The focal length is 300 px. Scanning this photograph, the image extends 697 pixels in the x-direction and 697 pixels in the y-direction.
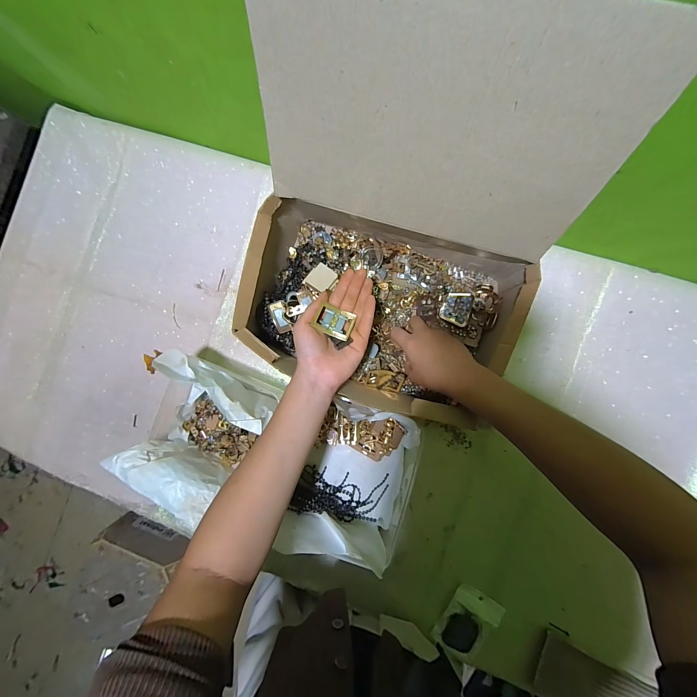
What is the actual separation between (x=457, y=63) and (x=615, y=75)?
0.10 m

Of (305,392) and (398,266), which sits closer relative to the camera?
(305,392)

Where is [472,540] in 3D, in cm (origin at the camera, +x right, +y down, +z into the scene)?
(18.0, 27.9, 43.2)

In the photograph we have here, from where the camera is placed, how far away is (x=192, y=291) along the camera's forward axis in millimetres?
493

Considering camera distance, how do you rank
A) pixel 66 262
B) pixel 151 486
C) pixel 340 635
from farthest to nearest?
1. pixel 66 262
2. pixel 151 486
3. pixel 340 635

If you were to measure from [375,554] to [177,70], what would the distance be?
0.64 metres

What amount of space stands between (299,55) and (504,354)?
0.34 metres

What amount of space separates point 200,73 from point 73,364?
487 millimetres

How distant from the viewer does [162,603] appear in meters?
0.23

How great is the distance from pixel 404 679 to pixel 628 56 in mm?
520

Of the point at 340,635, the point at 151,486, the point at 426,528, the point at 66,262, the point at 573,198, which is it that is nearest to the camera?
the point at 573,198

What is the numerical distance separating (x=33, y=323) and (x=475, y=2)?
0.72 meters

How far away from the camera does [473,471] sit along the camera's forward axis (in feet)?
1.41

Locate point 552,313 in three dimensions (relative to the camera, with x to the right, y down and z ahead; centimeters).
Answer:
(29.2, -5.0, 42.5)

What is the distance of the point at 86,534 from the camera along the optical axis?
1.27m

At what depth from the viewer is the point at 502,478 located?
1.389 feet

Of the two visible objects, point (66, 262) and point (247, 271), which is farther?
point (66, 262)

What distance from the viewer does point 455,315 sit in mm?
423

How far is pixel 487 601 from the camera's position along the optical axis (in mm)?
417

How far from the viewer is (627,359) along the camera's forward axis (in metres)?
0.41

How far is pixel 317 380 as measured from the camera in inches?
12.82

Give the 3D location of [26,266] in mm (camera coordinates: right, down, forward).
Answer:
(-556, -141, 513)

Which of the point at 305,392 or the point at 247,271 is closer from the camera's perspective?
the point at 305,392
